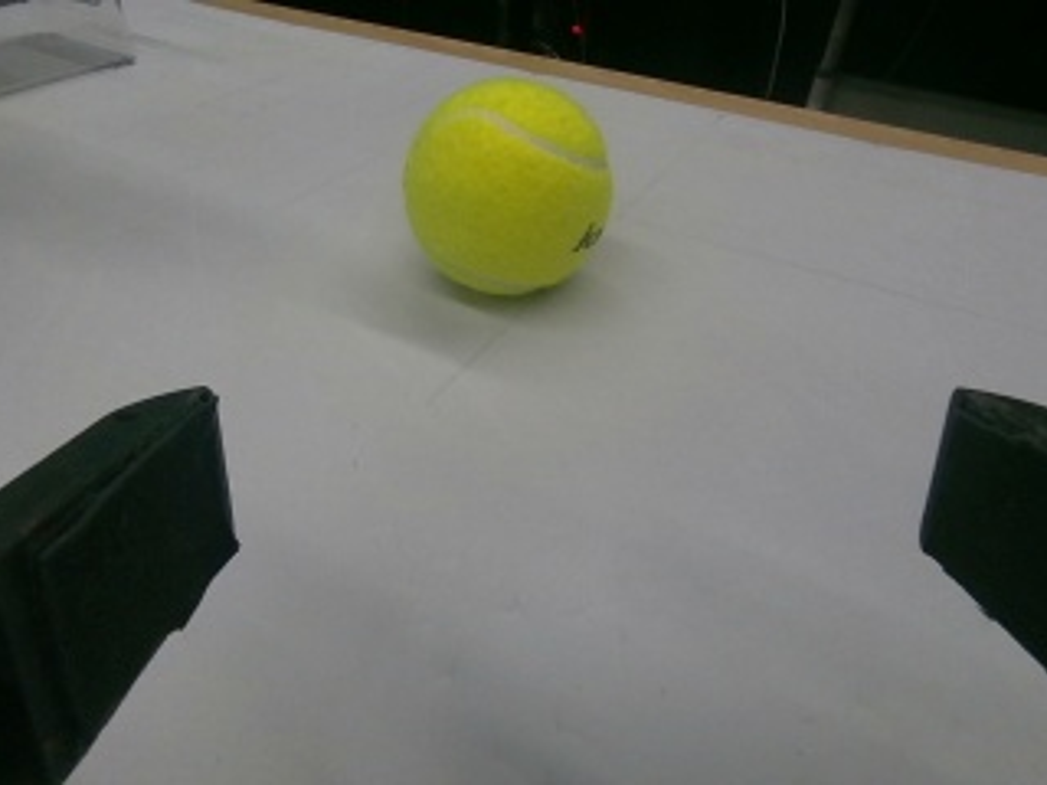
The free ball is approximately 6.3cm in width.
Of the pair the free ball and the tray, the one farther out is the tray.
